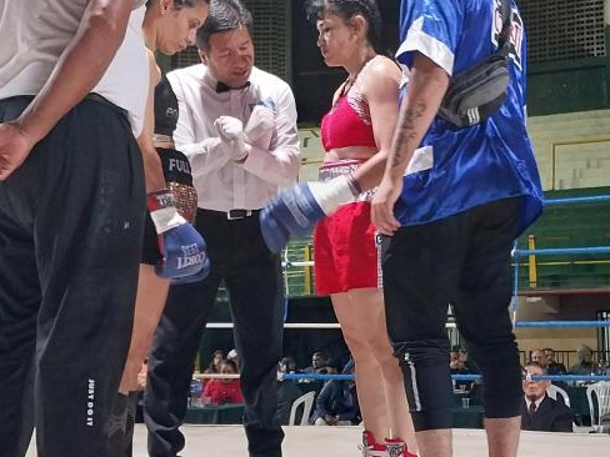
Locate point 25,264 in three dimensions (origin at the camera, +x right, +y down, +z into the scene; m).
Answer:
(-0.50, 0.06, 1.93)

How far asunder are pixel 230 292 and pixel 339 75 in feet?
42.4

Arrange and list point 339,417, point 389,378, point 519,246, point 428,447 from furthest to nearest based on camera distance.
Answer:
1. point 519,246
2. point 339,417
3. point 389,378
4. point 428,447

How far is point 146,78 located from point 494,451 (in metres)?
1.12

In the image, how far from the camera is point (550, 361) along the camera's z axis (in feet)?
31.7

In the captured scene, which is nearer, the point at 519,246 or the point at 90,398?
the point at 90,398

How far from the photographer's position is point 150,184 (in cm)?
223

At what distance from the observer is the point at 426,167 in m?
2.26

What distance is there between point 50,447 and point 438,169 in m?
1.01

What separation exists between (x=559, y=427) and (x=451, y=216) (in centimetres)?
403

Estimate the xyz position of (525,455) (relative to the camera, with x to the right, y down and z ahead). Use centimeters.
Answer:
(79, 81, 363)

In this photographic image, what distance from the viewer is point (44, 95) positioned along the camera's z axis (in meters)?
1.73

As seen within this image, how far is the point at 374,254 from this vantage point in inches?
110

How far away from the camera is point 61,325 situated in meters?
1.76

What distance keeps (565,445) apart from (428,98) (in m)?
2.21

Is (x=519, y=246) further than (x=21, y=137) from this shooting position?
Yes

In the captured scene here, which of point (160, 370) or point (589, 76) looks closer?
point (160, 370)

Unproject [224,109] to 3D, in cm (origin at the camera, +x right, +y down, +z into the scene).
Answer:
(-23, -35, 301)

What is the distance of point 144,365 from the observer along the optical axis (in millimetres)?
3042

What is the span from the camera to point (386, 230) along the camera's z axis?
2.25 metres

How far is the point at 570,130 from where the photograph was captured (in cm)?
1487

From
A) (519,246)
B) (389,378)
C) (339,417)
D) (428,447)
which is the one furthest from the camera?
(519,246)

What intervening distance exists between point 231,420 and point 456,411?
217cm
